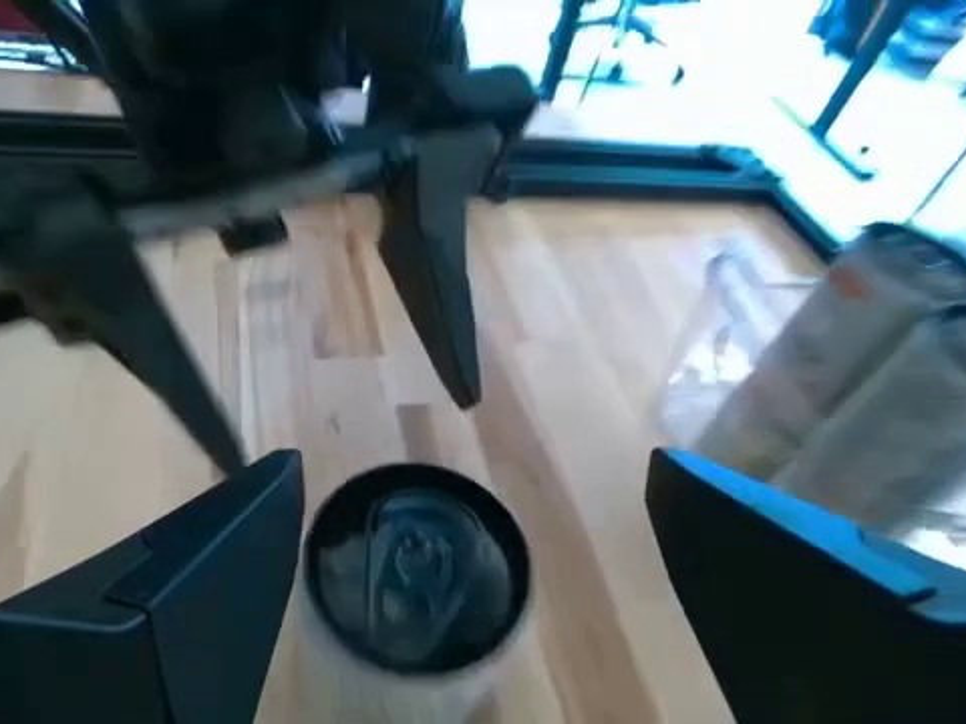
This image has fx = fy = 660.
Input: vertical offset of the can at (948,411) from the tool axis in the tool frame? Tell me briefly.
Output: The gripper should go 4.8cm down.
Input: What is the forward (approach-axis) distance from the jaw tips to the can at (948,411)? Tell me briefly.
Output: 12.9cm ahead.
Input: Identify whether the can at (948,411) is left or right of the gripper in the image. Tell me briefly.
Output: Right, that's it.
